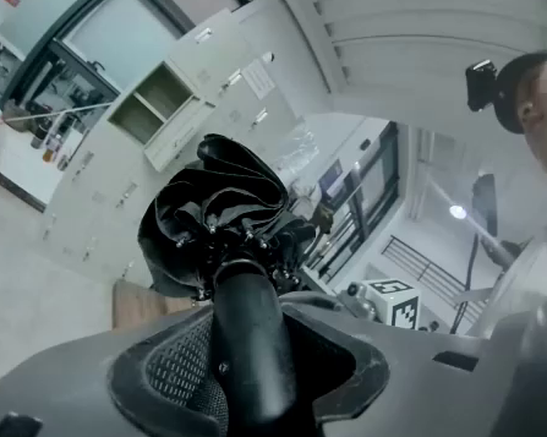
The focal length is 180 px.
viewer distance to the point at <209, 154> - 13 centimeters
the point at <307, 134> distance from the point at <119, 320> - 197 centimeters
depth order the point at <307, 134> vs the point at <392, 127> - farther - The point at <392, 127>
the point at <235, 77> camera distance - 90 centimeters
lens-to-point at <332, 67> distance - 158 centimeters
spatial distance the point at <235, 77> to the point at <228, 220> - 115 centimeters
viewer distance to the point at <228, 220> - 12 centimeters
